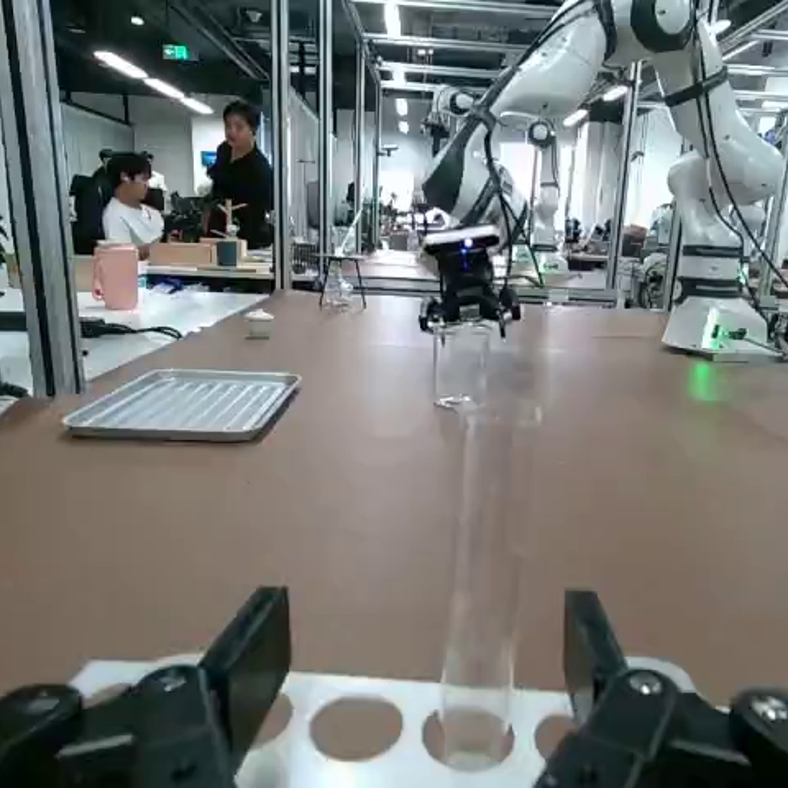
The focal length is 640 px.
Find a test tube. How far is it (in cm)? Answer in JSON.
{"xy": [498, 430], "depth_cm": 13.9}
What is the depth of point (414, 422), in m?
0.724
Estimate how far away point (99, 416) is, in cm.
67.7
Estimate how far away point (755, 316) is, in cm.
126.5
